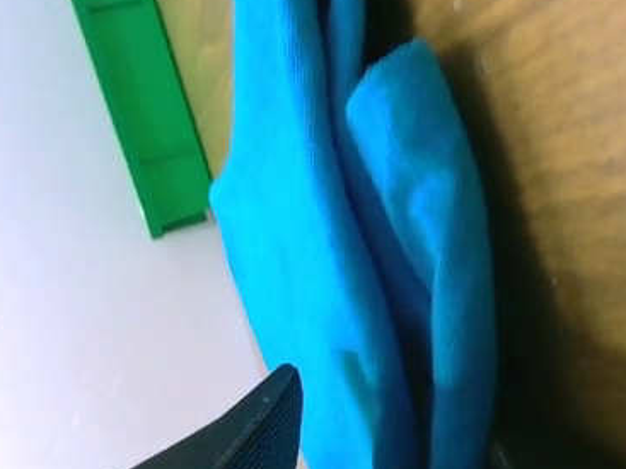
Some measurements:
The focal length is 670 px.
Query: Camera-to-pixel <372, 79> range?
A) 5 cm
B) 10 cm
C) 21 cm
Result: B
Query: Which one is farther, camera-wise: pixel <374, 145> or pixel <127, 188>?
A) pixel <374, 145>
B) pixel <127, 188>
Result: B
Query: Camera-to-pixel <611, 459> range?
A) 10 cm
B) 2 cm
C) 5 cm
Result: A
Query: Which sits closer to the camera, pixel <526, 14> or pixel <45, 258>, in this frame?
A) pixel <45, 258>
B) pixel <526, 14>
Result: B
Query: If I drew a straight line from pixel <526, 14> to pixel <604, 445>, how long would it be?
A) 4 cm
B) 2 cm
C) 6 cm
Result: C
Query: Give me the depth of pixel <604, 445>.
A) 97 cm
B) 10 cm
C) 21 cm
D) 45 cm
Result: B
